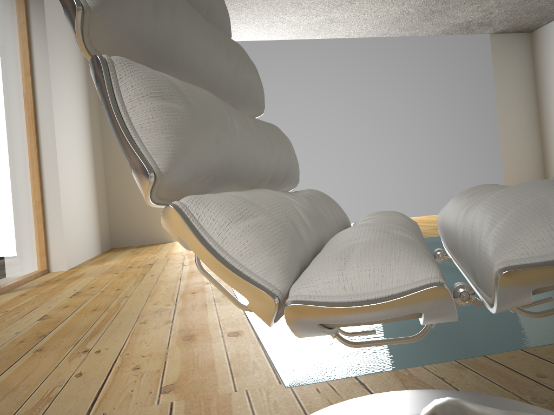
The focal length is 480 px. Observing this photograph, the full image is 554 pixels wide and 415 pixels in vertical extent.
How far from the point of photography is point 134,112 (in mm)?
405

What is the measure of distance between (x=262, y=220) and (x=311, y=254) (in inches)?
3.4

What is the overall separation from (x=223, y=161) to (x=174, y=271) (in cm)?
262

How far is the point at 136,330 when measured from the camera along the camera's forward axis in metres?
1.56

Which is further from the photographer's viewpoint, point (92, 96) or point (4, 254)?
point (92, 96)

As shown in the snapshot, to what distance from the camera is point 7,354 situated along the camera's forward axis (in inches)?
56.0

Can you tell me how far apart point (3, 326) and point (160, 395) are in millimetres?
1153

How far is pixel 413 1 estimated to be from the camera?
5311mm

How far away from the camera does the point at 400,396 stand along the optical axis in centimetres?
76

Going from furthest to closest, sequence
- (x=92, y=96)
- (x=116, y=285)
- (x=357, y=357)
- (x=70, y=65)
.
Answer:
1. (x=92, y=96)
2. (x=70, y=65)
3. (x=116, y=285)
4. (x=357, y=357)

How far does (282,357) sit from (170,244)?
447 centimetres

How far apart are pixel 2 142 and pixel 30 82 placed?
2.69 ft

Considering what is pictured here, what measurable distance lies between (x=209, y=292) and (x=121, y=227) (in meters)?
3.92

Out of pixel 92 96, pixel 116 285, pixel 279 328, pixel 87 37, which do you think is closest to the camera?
pixel 87 37

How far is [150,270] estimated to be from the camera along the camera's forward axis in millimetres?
3147

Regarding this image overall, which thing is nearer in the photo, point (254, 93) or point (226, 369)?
point (254, 93)

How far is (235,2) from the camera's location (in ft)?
16.2

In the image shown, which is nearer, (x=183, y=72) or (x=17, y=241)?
(x=183, y=72)

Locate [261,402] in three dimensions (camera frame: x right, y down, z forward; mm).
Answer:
(-29, 400, 915)

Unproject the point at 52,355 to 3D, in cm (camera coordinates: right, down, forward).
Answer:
(-64, 46, 137)

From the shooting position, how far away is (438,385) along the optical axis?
0.92m

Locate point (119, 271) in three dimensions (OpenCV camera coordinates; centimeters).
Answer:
(-107, 54, 327)

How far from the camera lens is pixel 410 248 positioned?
14.9 inches
